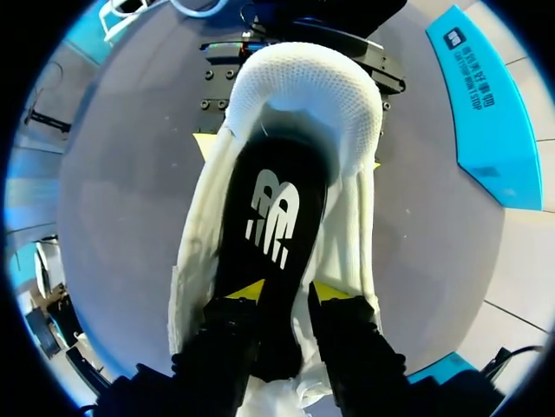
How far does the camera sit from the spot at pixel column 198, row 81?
Depth: 13.3 cm.
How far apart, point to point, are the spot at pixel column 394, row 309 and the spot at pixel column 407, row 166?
Looks like 16.9 cm.
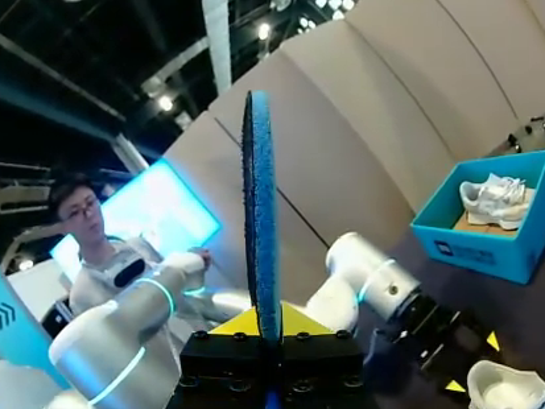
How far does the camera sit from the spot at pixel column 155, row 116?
Depth: 609.8 cm.
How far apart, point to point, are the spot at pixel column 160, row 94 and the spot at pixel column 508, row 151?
Looks like 643.3 cm.
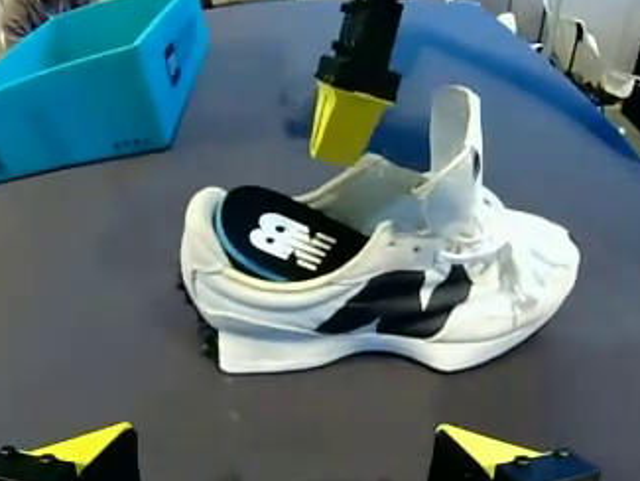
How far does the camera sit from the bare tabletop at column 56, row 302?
Depth: 31.9 cm.
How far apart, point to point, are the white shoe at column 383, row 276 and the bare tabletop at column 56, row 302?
Looks like 29.0 cm.
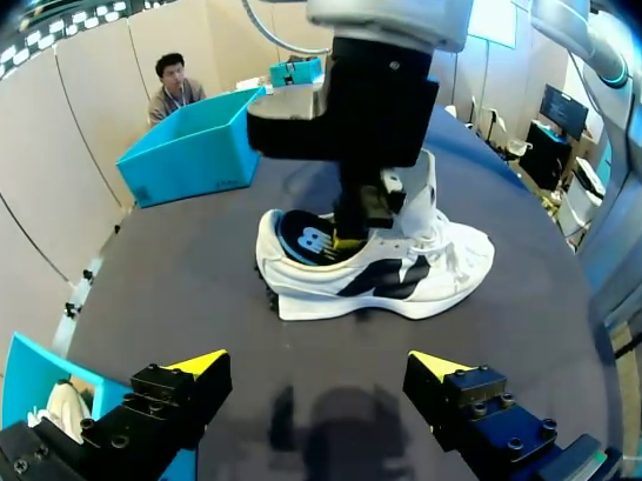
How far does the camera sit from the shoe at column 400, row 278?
Depth: 23.3 cm.
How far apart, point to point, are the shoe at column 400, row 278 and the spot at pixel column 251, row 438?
Looks like 22.5 cm.
